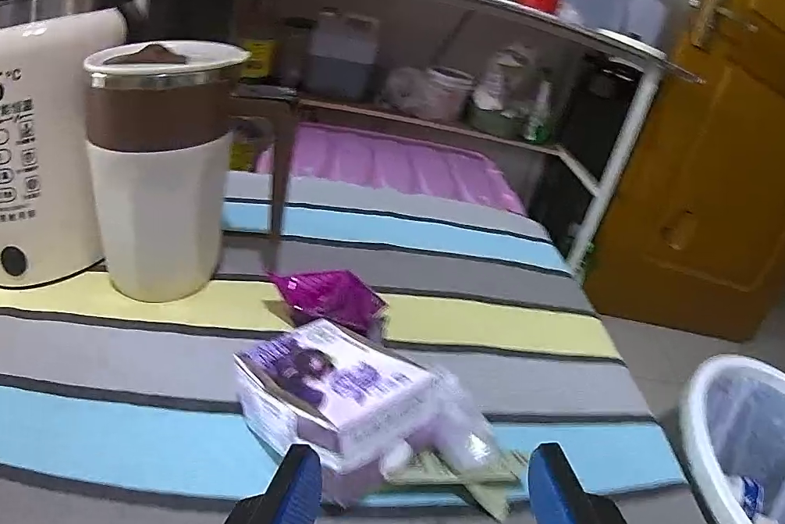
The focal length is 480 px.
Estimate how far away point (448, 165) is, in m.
1.04
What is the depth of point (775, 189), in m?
1.09
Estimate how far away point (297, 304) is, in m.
0.24
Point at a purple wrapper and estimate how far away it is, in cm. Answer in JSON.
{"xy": [340, 298], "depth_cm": 23.4}
